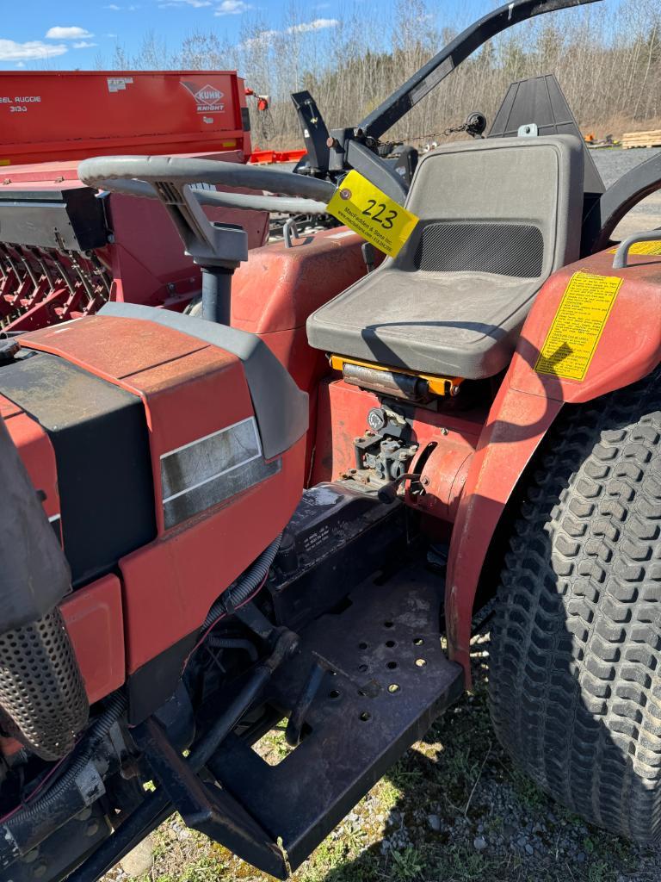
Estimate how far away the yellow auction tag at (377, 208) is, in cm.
126.6
